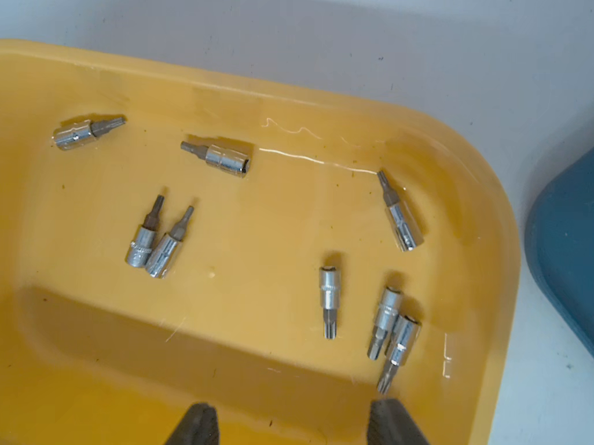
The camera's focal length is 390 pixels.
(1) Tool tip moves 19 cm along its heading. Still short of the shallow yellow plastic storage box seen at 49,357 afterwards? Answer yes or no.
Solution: No
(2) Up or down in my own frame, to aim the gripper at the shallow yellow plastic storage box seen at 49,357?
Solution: down
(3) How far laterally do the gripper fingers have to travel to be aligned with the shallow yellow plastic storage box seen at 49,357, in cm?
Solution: 12.0 left
